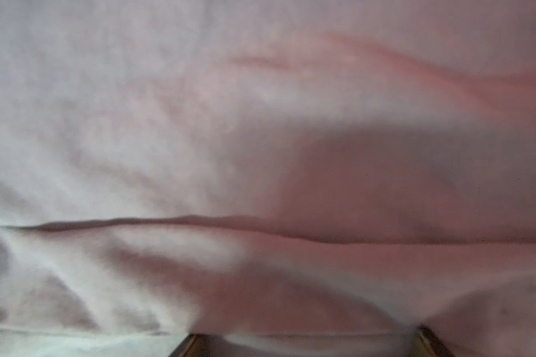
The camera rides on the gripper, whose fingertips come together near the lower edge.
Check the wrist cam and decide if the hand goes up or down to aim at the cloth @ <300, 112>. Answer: Looks like up.
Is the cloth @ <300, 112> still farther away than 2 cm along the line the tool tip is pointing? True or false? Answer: true
